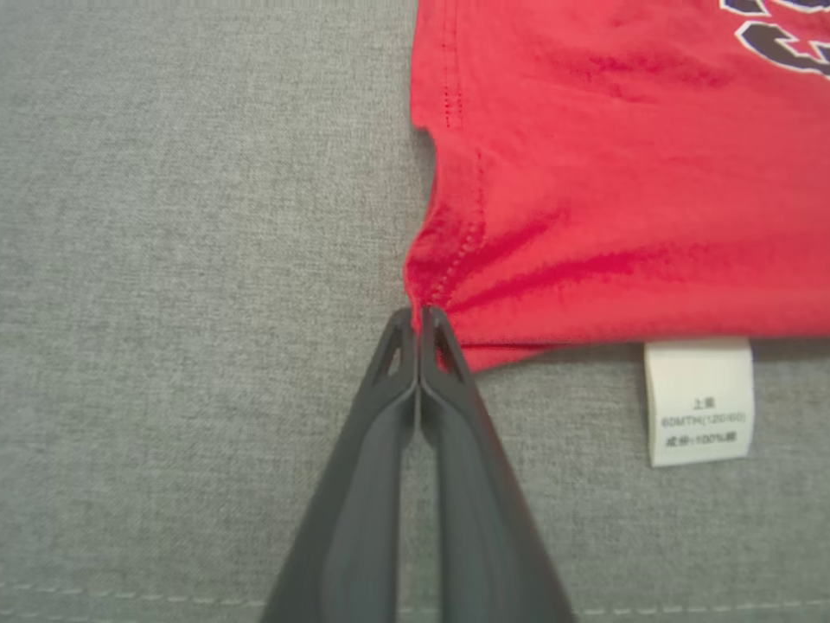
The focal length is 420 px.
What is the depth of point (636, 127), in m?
0.142
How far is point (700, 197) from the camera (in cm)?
12.8
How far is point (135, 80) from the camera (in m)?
0.153
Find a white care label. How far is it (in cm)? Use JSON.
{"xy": [700, 399], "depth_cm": 10.5}
